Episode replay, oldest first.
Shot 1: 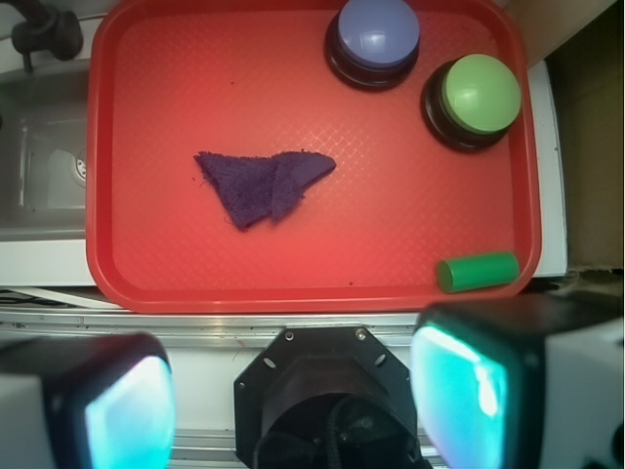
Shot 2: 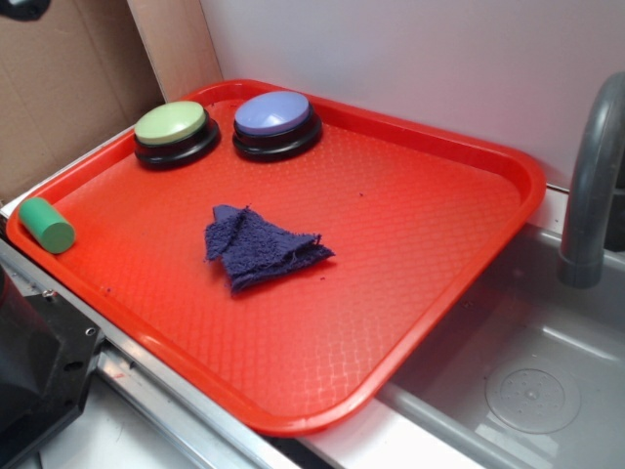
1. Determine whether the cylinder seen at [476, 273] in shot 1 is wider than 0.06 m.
No.
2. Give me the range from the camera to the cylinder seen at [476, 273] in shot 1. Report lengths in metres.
0.268 m.
